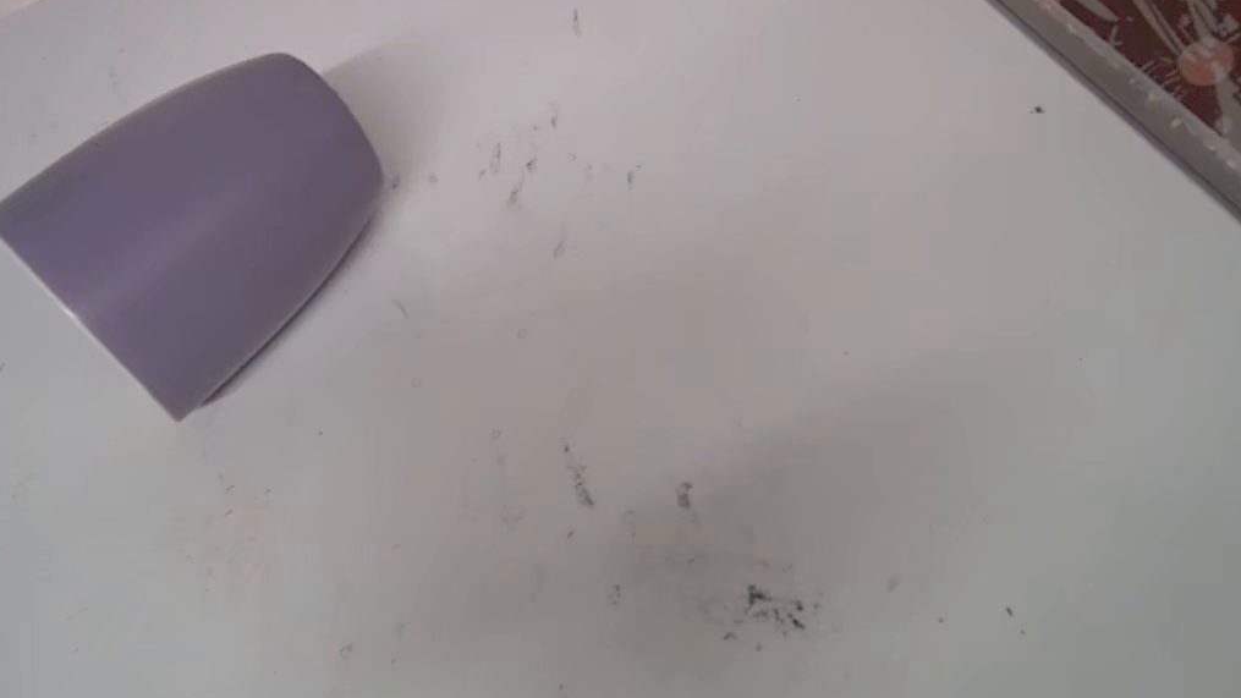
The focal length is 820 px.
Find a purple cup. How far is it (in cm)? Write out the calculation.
Pixel: (195, 219)
Endpoints: (81, 322), (330, 87)
Size in pixels = sqrt((330 - 81)^2 + (322 - 87)^2) = 342 px
Actual size: about 10.8 cm
Depth = focal length * actual size / size in pixels = 820 * 10.8 / 342 = 25.9 cm
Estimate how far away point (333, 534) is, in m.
0.265
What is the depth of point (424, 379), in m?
0.285
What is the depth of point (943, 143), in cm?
29.8
